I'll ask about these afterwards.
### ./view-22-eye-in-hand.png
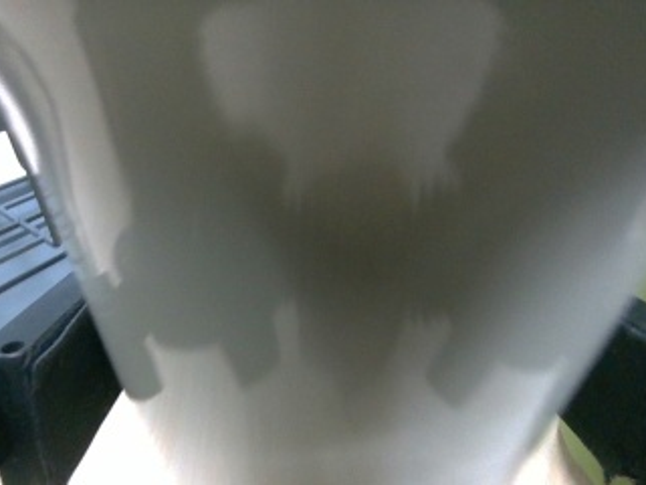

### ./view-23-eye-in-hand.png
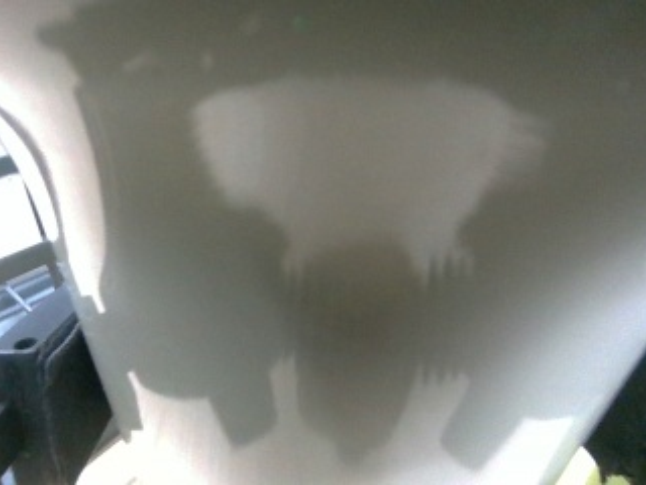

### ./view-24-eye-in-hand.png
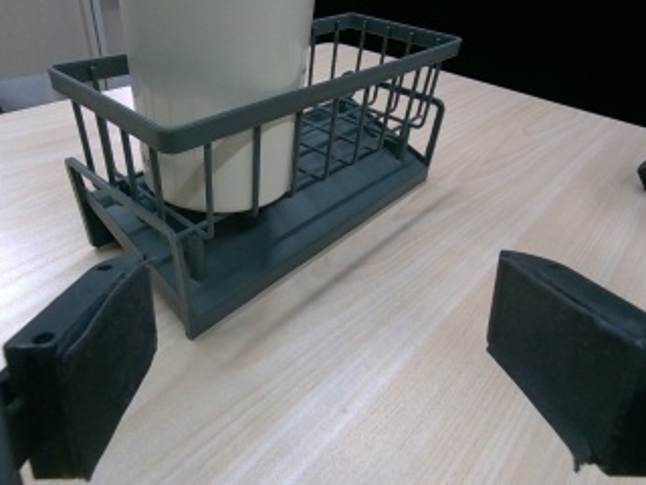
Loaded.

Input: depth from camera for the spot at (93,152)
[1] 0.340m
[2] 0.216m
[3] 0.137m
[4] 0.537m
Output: 1
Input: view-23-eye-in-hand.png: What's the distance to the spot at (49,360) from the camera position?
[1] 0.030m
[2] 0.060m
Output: 2
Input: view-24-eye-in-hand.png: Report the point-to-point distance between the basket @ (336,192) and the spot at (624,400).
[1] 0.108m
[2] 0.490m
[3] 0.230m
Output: 3
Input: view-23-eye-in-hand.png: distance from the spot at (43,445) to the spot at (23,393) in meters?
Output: 0.010m
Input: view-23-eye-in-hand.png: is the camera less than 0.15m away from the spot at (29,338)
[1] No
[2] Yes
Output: 2
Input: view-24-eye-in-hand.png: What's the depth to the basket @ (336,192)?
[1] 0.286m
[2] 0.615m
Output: 1
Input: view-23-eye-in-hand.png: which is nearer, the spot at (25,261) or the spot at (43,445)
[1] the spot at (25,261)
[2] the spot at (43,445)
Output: 2
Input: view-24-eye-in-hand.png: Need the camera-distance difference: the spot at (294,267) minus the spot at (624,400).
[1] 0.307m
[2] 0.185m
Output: 2
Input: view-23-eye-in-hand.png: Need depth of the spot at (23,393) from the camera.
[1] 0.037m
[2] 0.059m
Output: 2
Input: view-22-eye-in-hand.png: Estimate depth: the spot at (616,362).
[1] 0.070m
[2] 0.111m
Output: 1
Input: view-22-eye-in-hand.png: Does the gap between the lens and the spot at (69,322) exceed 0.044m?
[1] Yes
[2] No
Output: 1
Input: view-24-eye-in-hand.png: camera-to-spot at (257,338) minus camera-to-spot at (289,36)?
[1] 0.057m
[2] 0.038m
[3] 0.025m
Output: 2
